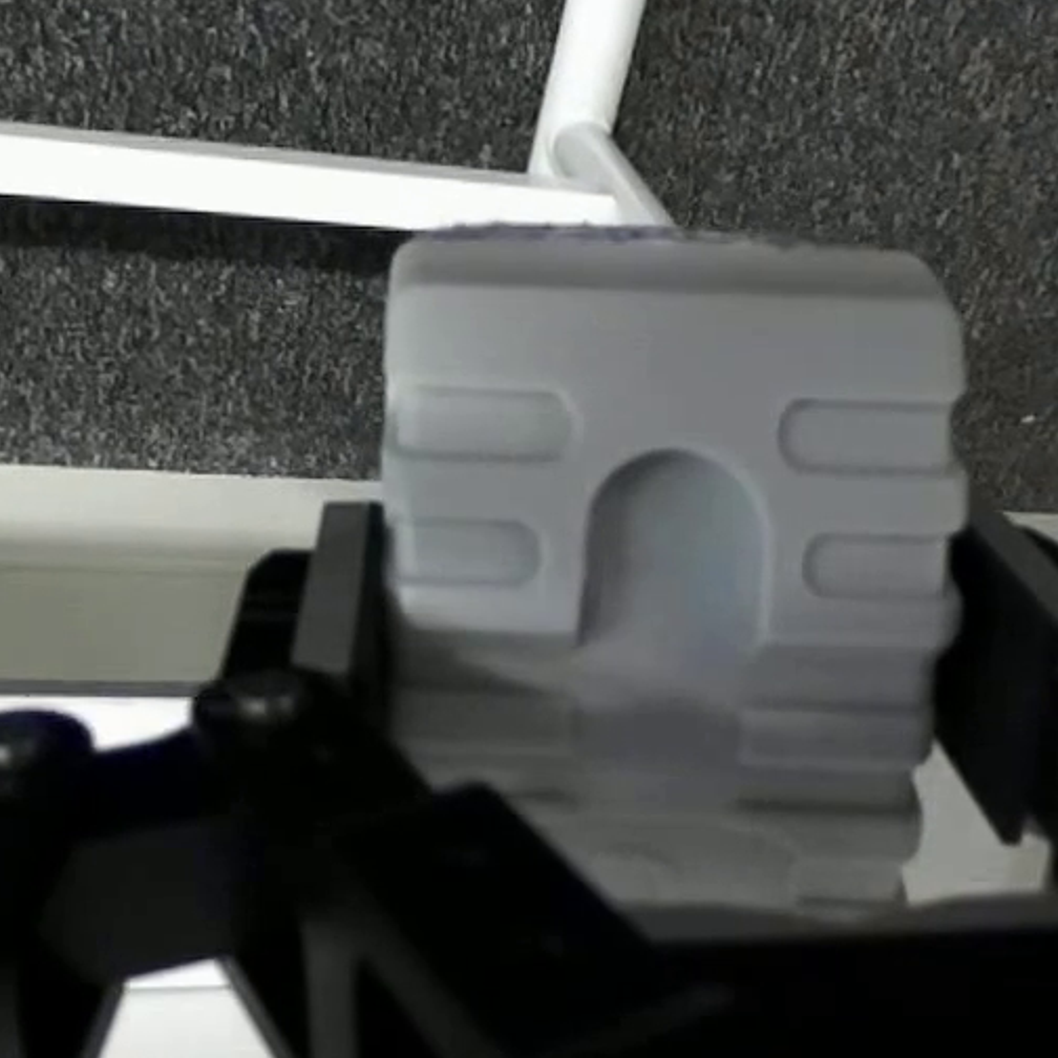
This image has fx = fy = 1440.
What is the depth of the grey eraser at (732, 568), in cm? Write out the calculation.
Physical size ≈ 6.0 cm
Edges: (391, 561), (947, 574)
Size in pixels = √((947 - 391)² + (574 - 561)²) = 556 px
Depth = focal length · physical size / size in pixels = 1440 · 6.0 / 556 = 15.5 cm
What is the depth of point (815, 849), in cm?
16.0
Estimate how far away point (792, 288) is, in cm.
15.3
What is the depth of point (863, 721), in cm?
15.9
